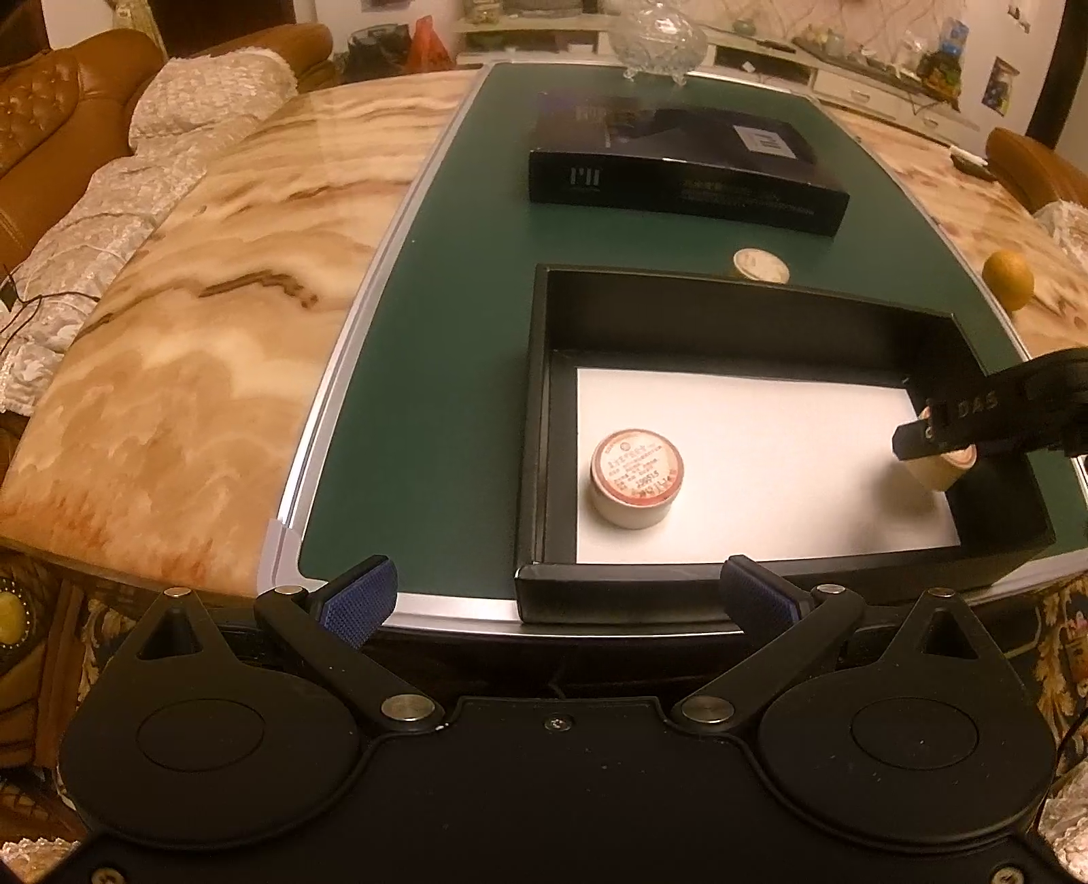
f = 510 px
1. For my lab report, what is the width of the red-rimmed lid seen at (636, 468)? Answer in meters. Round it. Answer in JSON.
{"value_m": 0.04}
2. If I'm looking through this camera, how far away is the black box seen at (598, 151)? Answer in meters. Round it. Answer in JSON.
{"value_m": 0.35}
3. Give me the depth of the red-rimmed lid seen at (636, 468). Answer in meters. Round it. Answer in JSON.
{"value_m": 0.22}
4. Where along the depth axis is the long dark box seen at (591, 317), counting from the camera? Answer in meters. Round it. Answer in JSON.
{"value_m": 0.27}
